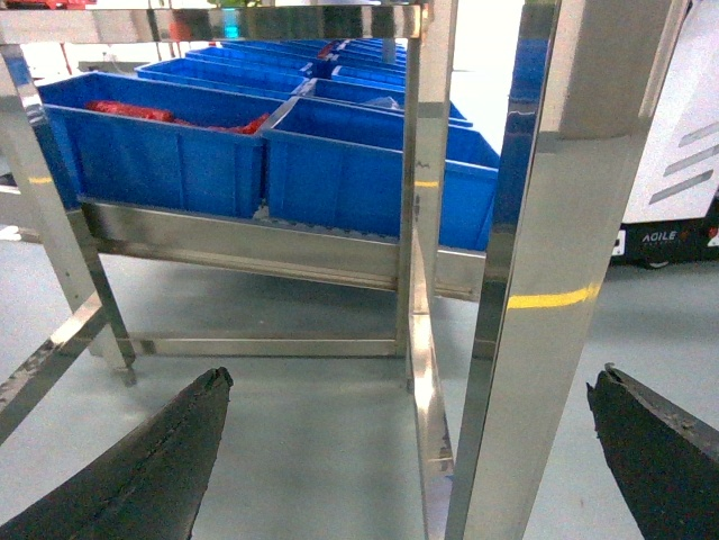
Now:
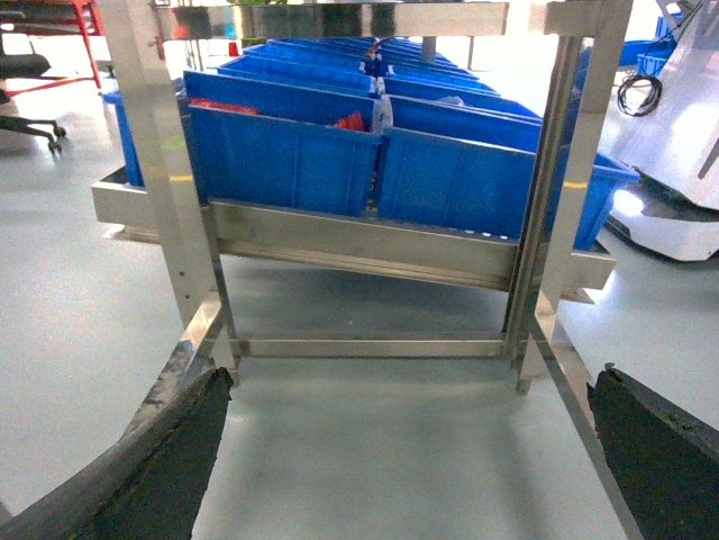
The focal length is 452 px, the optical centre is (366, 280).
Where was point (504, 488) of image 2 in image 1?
[371, 485]
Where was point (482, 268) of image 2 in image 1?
[369, 268]
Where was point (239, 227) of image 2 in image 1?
[128, 228]
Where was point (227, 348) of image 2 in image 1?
[114, 347]
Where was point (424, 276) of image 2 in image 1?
[316, 275]
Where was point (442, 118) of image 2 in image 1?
[354, 120]
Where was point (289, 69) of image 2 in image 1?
[224, 71]
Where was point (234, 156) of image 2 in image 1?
[120, 159]
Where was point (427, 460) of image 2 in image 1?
[301, 458]
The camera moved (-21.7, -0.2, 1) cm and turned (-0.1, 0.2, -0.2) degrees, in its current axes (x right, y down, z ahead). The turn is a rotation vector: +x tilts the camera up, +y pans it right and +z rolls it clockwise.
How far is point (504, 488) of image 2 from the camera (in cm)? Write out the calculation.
Match in image 1: (371, 485)
Lens distortion: small
With the camera's turn undone = (371, 485) rotated by (0.1, -0.2, 0.2) degrees = (369, 484)
Shift in x = 369 - 504 = -135 px
Pixels from centre = 369 - 366 = 3 px
Depth = (focal length * move right - pixels from centre * move ahead) / shift = (452 * (-21.7) - 3 * 1) / (-135) = (-9808.4 - 3) / (-135) = -9811.4 / (-135) = 72.7 cm
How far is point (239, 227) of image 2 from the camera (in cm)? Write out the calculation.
Match in image 1: (128, 228)
Lens distortion: small
With the camera's turn undone = (128, 228) rotated by (0.1, -0.2, 0.2) degrees = (126, 226)
Shift in x = 126 - 239 = -113 px
Pixels from centre = 126 - 366 = -240 px
Depth = (focal length * move right - pixels from centre * move ahead) / shift = (452 * (-21.7) - (-240) * 1) / (-113) = (-9808.4 - (-240)) / (-113) = -9568.4 / (-113) = 84.7 cm
